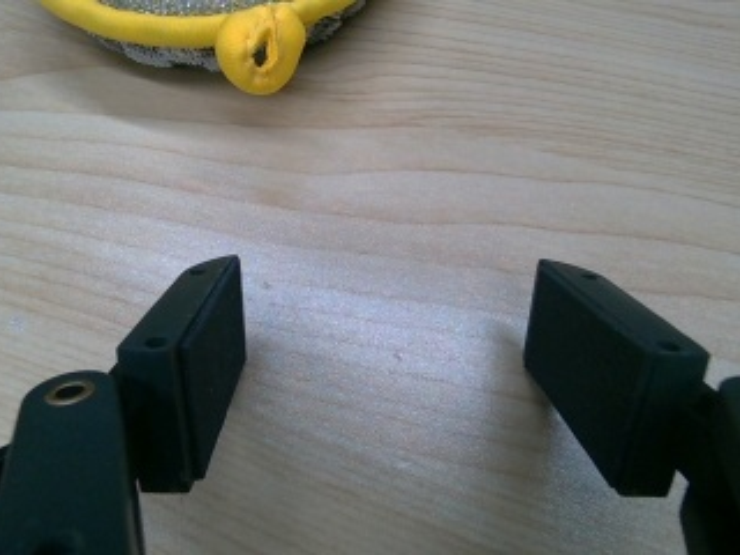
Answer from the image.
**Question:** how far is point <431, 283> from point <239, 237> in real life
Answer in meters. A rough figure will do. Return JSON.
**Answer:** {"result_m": 0.05}

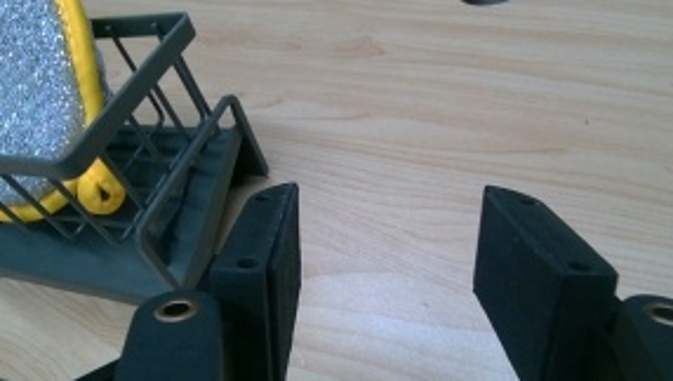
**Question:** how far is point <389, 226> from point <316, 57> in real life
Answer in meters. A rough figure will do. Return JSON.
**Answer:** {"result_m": 0.16}

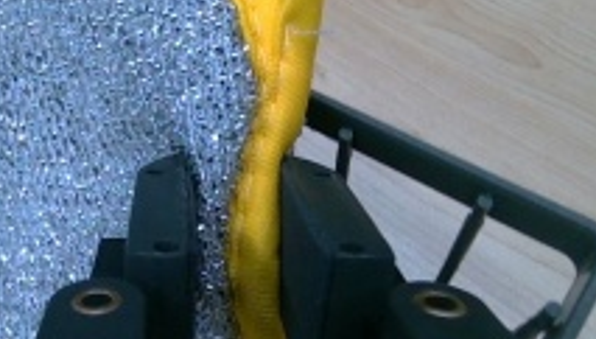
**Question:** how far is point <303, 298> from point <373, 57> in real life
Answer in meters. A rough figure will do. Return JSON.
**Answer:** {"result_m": 0.19}

